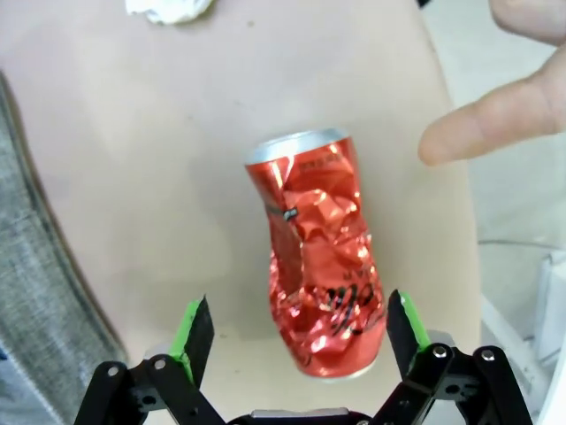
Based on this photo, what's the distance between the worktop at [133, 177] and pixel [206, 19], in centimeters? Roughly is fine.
10cm

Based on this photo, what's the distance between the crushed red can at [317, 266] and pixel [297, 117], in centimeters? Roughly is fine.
8cm

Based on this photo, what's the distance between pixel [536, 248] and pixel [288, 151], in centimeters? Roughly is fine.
149cm

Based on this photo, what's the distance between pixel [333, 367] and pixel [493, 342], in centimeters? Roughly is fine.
157cm

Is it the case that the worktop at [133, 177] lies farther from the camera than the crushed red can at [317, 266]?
Yes

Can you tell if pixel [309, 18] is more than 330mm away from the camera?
No

